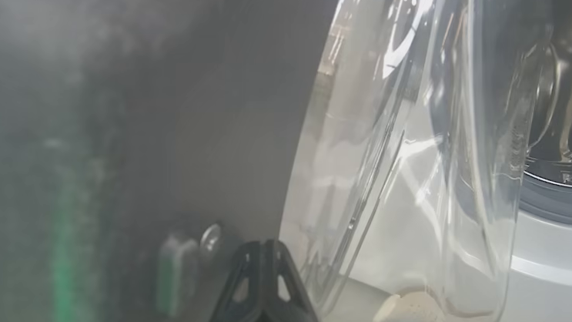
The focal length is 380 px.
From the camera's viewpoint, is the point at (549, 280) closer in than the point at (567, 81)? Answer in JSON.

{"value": true}

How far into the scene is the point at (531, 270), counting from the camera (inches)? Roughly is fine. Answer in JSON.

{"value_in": 19}

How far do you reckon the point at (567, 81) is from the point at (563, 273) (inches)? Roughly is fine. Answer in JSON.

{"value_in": 13}

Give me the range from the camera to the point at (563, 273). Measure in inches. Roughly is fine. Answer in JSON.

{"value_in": 19}

